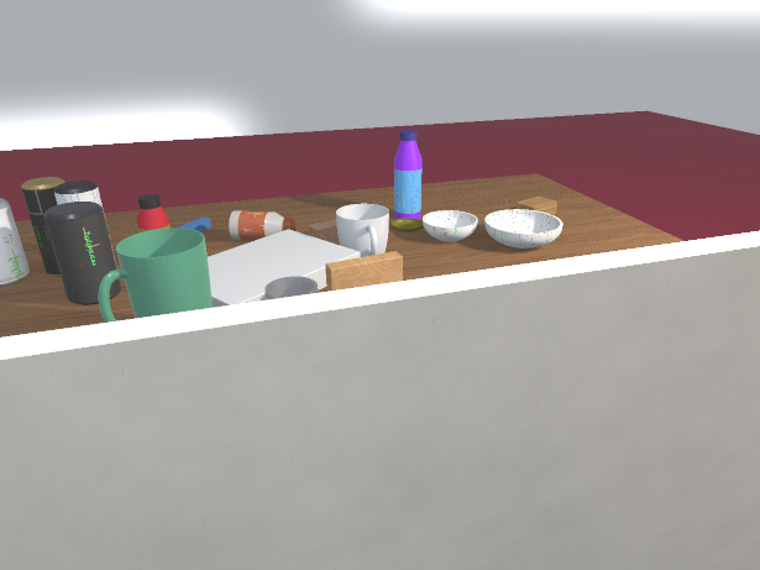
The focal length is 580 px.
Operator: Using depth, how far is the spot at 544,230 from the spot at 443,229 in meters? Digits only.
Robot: 0.177
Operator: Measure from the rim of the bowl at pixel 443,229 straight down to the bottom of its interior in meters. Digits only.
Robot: 0.029
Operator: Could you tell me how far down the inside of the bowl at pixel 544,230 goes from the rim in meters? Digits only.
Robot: 0.030
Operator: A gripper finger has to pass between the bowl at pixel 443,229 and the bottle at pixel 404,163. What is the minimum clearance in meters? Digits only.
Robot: 0.056
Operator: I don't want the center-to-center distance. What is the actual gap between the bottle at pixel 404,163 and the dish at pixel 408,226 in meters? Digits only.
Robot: 0.009
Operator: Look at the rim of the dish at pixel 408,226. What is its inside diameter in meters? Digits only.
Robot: 0.054
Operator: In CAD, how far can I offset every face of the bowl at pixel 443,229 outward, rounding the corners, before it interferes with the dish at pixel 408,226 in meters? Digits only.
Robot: 0.014
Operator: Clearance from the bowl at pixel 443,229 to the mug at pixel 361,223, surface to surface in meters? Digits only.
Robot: 0.070
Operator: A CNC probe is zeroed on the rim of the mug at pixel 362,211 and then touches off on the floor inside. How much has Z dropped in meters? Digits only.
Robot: 0.063
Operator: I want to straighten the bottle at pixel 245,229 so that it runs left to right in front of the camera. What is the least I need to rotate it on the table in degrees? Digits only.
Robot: 9
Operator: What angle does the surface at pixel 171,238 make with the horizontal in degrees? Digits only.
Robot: 89
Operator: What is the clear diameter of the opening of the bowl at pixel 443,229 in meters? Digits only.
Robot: 0.087
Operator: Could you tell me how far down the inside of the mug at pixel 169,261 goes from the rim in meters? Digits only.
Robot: 0.110
